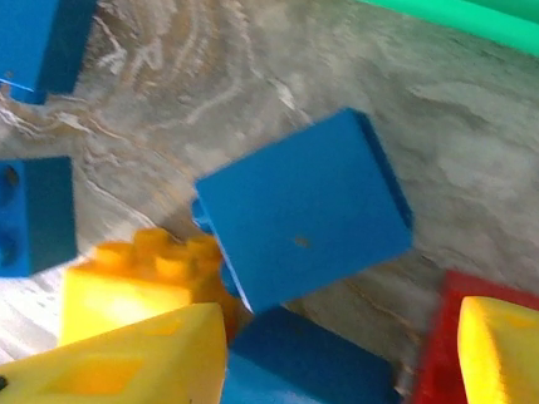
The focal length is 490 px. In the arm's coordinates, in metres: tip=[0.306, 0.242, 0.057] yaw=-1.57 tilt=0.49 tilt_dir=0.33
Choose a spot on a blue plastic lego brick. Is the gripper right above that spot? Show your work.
Blue plastic lego brick: pixel (312, 210)
Where the gripper would land: (367, 272)
Offset right in the image ≈ -0.008 m
Offset up in the image ≈ 0.021 m
Image right, in the arm's axes = (cos(yaw), sin(yaw)) = (cos(-1.57), sin(-1.57)) = (0.001, -1.000)
Image up, in the arm's axes = (-sin(yaw), cos(yaw)) = (1.000, 0.001)
Move = offset right · image right + offset up · image up = -0.008 · (0.001, -1.000) + 0.021 · (1.000, 0.001) = (0.021, 0.008) m
Goal = tip + move = (0.306, 0.242) + (0.021, 0.008) = (0.327, 0.250) m
Length of the move = √(0.021² + 0.008²) = 0.022 m
Lined up (within 0.02 m)? 0.022 ≥ 0.02, so no
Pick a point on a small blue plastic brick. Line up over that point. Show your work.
Small blue plastic brick: pixel (24, 3)
Where the gripper would land: (367, 272)
Offset right in the image ≈ -0.089 m
Offset up in the image ≈ 0.074 m
Image right, in the arm's axes = (cos(yaw), sin(yaw)) = (cos(-1.57), sin(-1.57)) = (0.001, -1.000)
Image up, in the arm's axes = (-sin(yaw), cos(yaw)) = (1.000, 0.001)
Move = offset right · image right + offset up · image up = -0.089 · (0.001, -1.000) + 0.074 · (1.000, 0.001) = (0.074, 0.089) m
Goal = tip + move = (0.306, 0.242) + (0.074, 0.089) = (0.380, 0.331) m
Length of the move = √(0.074² + 0.089²) = 0.116 m
Lined up before moving (within 0.02 m)? 0.116 ≥ 0.02, so no
